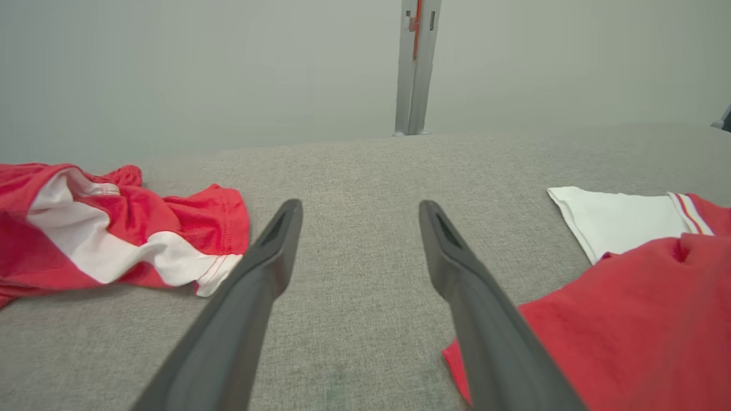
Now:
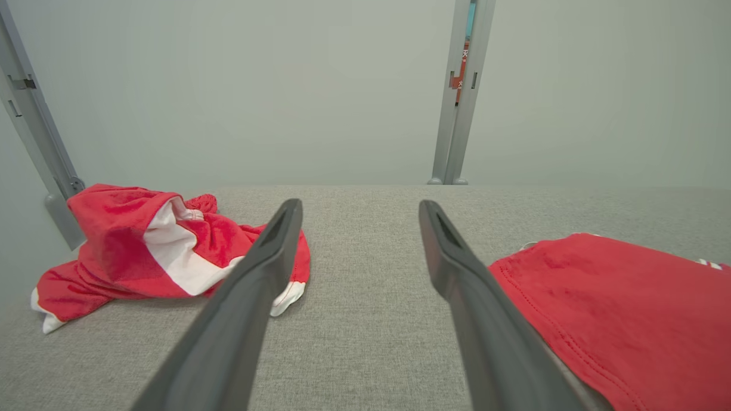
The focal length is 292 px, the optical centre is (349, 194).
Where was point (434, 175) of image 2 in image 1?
[397, 127]
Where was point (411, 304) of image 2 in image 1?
[365, 265]
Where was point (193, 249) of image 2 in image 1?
[106, 230]
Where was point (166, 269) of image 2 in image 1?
[70, 256]
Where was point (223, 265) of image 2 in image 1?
[142, 243]
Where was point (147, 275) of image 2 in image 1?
[48, 265]
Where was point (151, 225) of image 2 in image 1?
[36, 205]
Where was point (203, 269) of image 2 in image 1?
[119, 251]
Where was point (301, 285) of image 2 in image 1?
[237, 258]
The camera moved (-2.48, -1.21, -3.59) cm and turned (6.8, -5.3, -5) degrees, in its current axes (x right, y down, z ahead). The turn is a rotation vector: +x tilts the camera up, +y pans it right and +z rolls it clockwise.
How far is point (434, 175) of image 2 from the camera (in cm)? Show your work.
Same point in image 1: (397, 127)
Lens distortion: small
Without the rotation = (397, 127) rotated by (-6.8, 5.3, 5) degrees = (428, 167)
Parallax in y = 167 - 175 = -8 px, too small to triangulate
Depth by eye: about 74.6 cm
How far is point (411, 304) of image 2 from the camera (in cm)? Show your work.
Same point in image 1: (365, 265)
Lens distortion: small
Without the rotation = (365, 265) rotated by (-6.8, 5.3, 5) degrees = (385, 306)
Parallax in x = 385 - 411 = -26 px
Pixels from centre = 385 - 349 = 36 px
Depth = (focal length * move right - pixels from centre * move ahead) / parallax = (292 * (-2.48) - 36 * (-3.59)) / (-26) = (-724.16 - (-129.24)) / (-26) = -594.92 / (-26) = 22.9 cm
